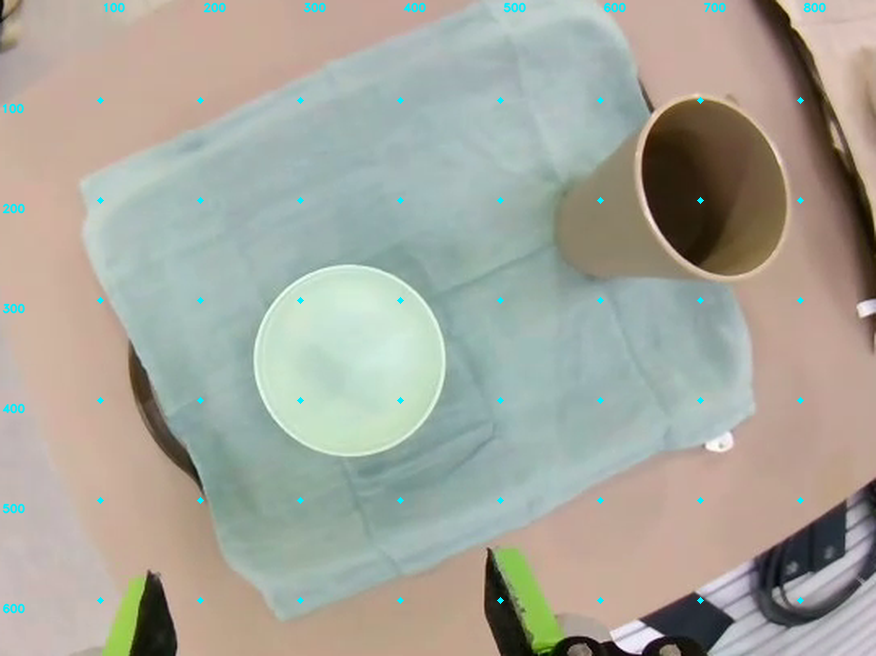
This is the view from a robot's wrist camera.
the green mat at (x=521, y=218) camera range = 381mm.
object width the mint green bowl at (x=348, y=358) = 116mm.
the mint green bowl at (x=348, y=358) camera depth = 393mm.
